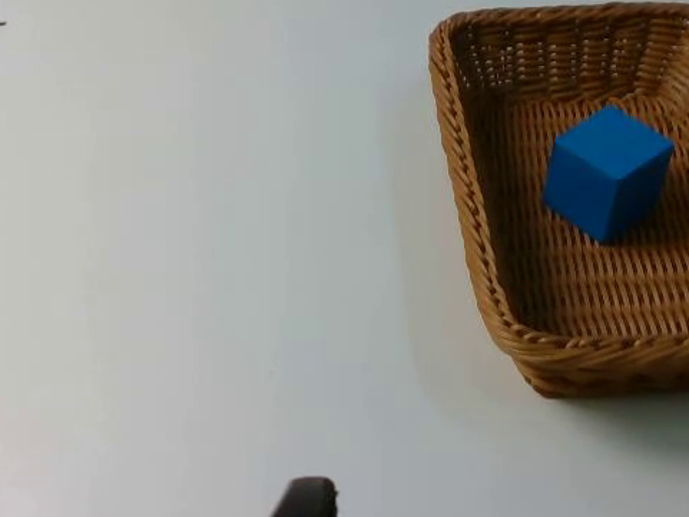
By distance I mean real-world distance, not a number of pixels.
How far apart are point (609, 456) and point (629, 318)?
87 millimetres

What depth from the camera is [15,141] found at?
0.64m

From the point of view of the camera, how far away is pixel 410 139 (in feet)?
2.06

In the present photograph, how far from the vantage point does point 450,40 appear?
59.9 cm

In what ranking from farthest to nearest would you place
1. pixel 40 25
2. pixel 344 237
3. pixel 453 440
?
pixel 40 25
pixel 344 237
pixel 453 440

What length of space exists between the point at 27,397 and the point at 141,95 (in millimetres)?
272

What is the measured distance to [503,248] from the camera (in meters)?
0.54

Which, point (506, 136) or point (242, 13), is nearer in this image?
point (506, 136)

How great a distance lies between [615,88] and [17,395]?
1.466ft

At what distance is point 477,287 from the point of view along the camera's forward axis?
1.473 ft

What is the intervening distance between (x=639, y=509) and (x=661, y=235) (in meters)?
0.18

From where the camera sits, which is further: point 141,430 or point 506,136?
point 506,136

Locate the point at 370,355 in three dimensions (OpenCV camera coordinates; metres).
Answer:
(0.015, 0.055, 0.497)

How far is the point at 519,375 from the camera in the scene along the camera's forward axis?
48.4cm

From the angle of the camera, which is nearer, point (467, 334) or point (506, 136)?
point (467, 334)

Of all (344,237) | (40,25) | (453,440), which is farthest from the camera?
(40,25)

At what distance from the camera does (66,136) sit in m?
0.64

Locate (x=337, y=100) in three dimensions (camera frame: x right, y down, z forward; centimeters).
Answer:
(-0.5, -11.8, 66.1)

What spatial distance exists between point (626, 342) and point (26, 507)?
306mm

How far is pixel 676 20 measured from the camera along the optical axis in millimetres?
605

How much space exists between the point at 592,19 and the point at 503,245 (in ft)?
0.61

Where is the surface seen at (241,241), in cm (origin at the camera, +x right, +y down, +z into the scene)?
(-6.6, -1.1, 56.4)

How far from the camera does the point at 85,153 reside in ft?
2.06
